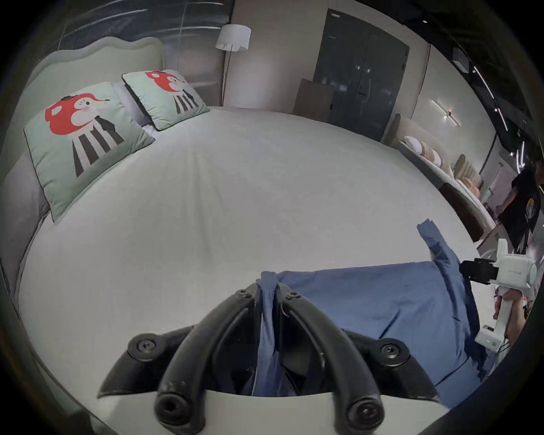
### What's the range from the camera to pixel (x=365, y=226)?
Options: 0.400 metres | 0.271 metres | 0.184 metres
0.271 metres

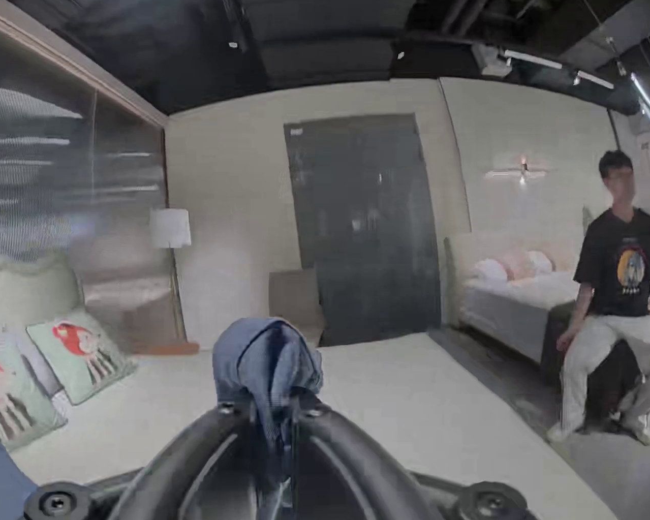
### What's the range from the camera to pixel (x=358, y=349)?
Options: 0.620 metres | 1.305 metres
1.305 metres

